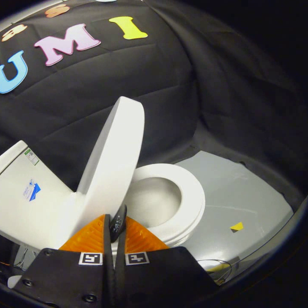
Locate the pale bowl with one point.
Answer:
[154, 201]

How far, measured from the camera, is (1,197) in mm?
150

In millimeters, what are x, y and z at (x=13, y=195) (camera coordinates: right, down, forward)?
(-318, 112, 187)

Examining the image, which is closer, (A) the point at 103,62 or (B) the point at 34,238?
(B) the point at 34,238

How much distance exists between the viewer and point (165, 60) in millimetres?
657

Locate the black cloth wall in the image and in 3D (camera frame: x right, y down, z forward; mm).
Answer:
[179,86], at (188, -470, 765)

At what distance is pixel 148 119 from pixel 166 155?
1.031 ft

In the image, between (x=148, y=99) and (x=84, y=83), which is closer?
(x=84, y=83)

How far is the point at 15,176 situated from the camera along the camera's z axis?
22.2 centimetres

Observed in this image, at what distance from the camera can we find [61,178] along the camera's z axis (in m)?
0.78

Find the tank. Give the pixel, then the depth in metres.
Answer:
(17, 196), 0.197 metres

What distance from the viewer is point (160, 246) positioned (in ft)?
0.27

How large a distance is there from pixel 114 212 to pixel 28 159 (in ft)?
1.26

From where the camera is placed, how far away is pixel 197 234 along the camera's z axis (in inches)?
17.14

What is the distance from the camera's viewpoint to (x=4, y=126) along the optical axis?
46.6cm

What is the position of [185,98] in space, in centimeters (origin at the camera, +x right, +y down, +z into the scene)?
(22.1, -39.8, 81.7)

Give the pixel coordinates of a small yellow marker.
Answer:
(237, 226)

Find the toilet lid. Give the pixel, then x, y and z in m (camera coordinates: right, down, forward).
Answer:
[113,159], at (-0.037, 0.005, 0.126)

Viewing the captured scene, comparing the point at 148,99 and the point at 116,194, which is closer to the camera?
the point at 116,194

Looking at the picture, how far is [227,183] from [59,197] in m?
0.72

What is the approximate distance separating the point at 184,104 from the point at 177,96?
0.238ft

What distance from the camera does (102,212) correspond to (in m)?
0.12
